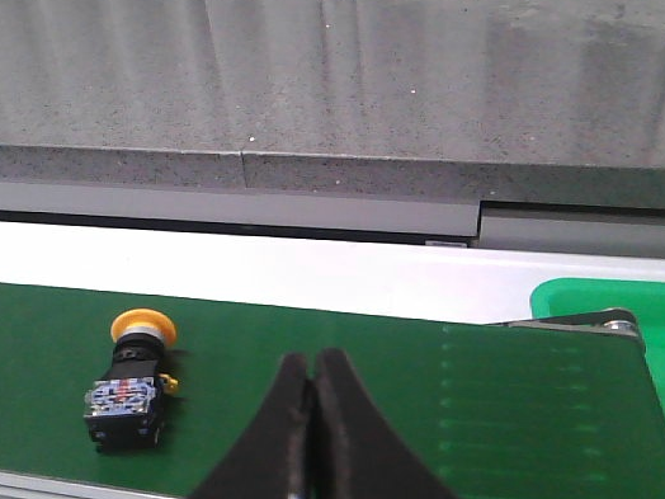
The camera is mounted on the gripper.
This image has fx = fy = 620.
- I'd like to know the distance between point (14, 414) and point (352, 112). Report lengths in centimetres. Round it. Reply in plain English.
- The 3D distance between point (14, 414) and point (352, 112) comes to 43 cm.
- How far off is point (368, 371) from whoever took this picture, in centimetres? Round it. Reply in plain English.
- From the lens, point (368, 371) is about 38 cm away.
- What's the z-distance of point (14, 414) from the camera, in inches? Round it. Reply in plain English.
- Point (14, 414) appears at a camera distance of 14 in.
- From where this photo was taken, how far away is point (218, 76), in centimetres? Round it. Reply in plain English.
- The camera is separated from point (218, 76) by 75 cm.
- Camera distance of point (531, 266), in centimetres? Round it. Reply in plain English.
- The camera sees point (531, 266) at a depth of 58 cm.
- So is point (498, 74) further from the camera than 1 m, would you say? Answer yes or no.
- No
